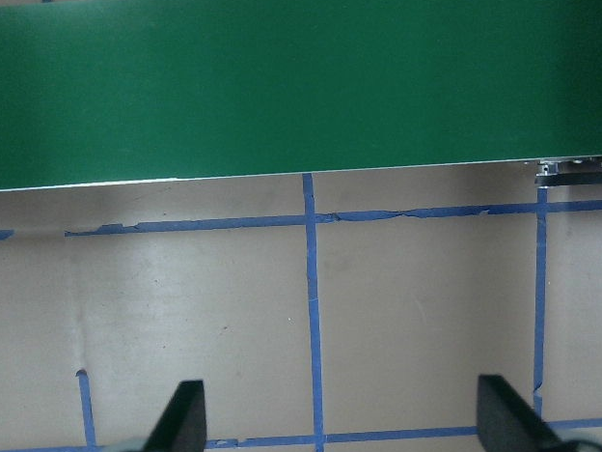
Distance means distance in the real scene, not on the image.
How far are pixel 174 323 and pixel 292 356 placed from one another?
0.13 m

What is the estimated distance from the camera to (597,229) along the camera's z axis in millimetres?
464

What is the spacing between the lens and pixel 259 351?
480 mm

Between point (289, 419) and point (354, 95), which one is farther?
point (289, 419)

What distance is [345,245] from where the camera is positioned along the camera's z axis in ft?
1.52

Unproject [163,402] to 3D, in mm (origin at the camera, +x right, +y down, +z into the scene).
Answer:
(-149, 191, 487)

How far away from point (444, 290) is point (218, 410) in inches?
10.84

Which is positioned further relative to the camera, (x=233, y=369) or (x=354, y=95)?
(x=233, y=369)

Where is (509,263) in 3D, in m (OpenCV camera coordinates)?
(0.219, 0.039, 0.468)

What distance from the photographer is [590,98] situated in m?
0.37

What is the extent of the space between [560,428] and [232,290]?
0.39 metres

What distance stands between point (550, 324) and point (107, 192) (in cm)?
48.4

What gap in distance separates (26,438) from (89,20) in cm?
44.0

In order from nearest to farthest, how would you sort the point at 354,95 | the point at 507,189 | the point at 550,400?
the point at 354,95
the point at 507,189
the point at 550,400

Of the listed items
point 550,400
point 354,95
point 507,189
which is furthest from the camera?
point 550,400

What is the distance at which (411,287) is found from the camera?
0.47 metres

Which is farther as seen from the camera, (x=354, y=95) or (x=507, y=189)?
(x=507, y=189)

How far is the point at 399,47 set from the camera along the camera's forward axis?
14.56 inches

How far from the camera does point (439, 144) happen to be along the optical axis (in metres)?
0.38

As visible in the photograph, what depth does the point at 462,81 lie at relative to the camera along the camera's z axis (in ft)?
1.22

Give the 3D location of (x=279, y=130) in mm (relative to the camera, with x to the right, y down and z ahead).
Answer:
(-18, -80, 377)

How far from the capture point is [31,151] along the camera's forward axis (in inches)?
14.96

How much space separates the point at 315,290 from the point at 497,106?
24.4 cm
